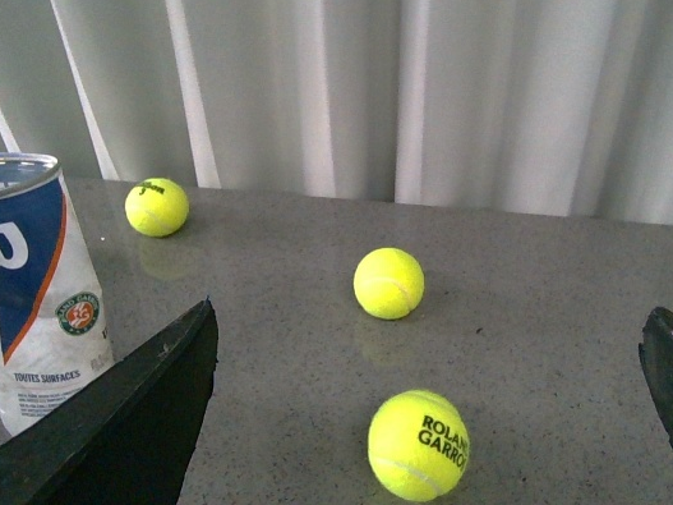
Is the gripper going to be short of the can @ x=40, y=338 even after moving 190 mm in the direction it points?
No
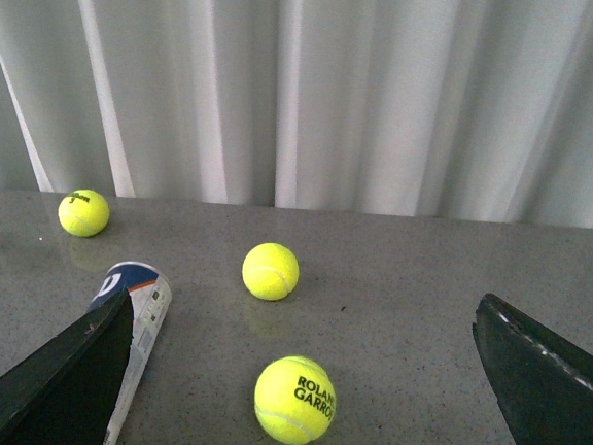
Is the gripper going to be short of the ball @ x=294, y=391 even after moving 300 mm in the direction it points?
No
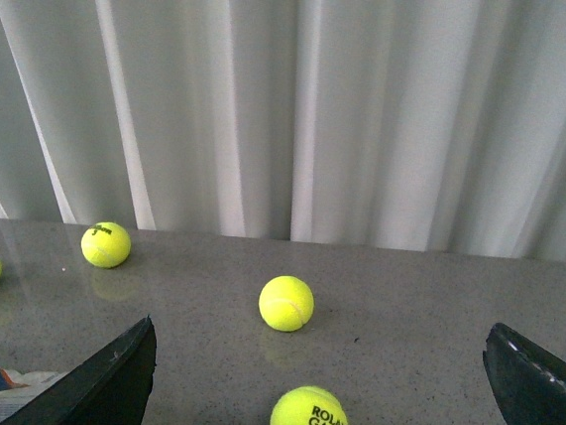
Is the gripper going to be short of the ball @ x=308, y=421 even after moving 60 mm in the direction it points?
Yes
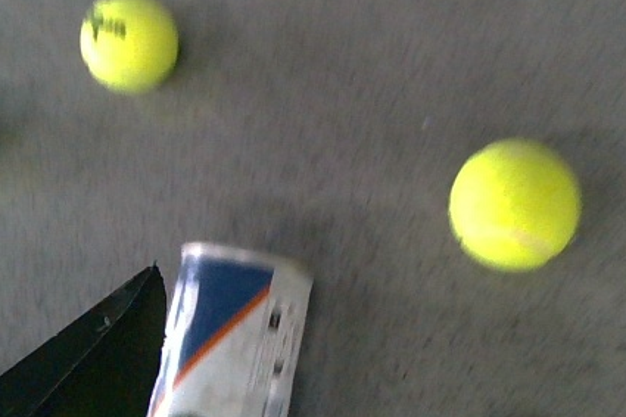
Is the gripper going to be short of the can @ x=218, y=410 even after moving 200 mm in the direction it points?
No
